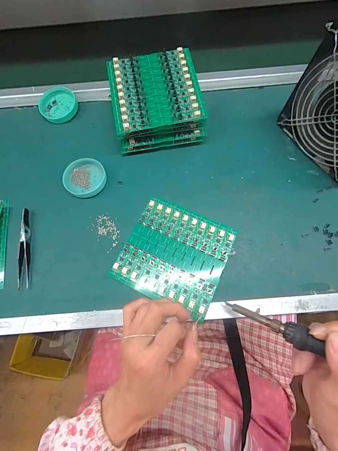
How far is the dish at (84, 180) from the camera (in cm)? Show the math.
Endpoints: (61, 179), (107, 178)
True size ≈ 7.3 cm
Apparent size = sqrt((107 - 61)^2 + (179 - 178)^2) = 46 px
Focal length ≈ 200 px
Depth = focal length * true size / apparent size = 200 * 7.3 / 46 = 31.7 cm
